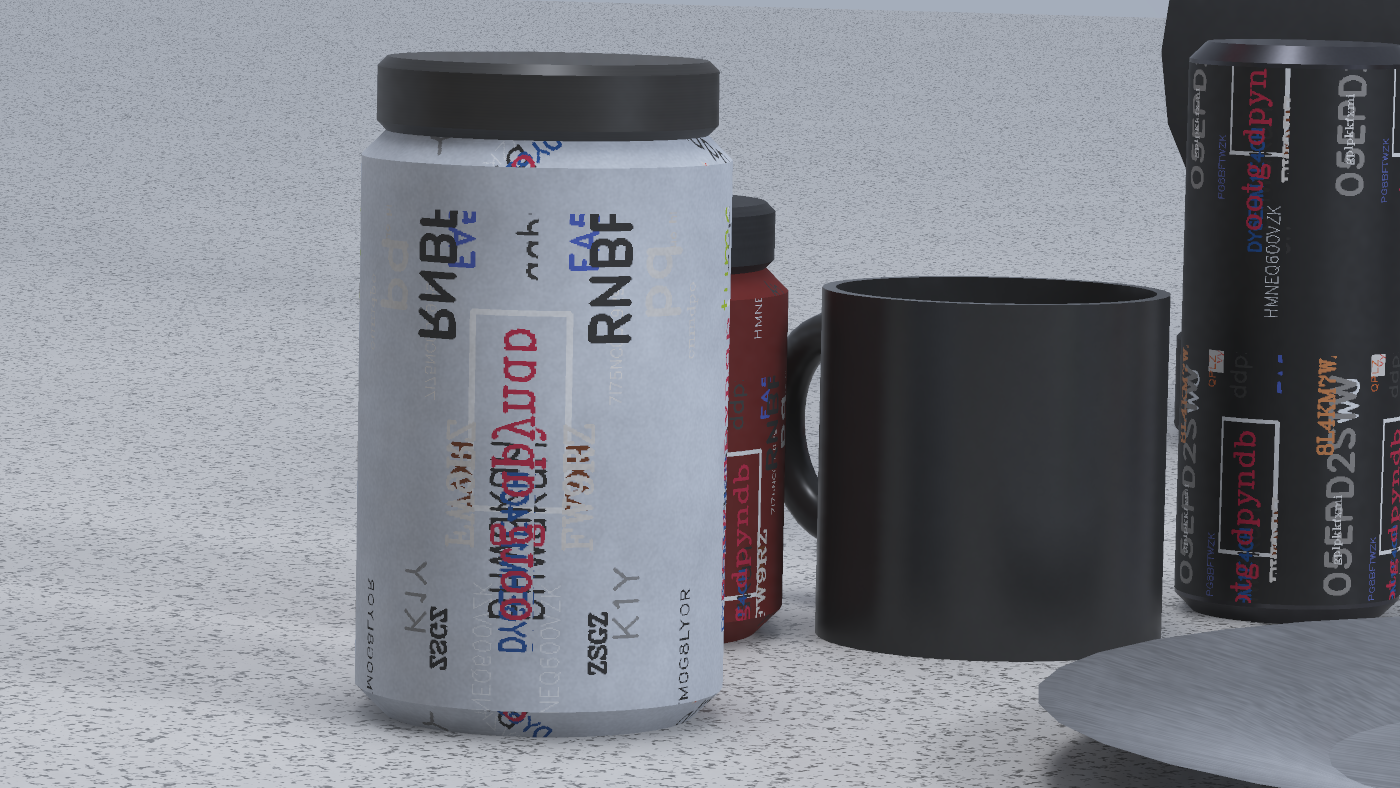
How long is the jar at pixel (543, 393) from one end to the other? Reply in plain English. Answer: My estimate is 14 centimeters.
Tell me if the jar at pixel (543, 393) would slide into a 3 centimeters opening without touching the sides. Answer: No.
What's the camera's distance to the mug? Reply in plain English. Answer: The camera is 118 centimeters from the mug.
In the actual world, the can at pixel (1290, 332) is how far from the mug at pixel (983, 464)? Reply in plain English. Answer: It comes to 10 centimeters.
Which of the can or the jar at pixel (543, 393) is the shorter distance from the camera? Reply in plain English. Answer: The nearer one is the jar.
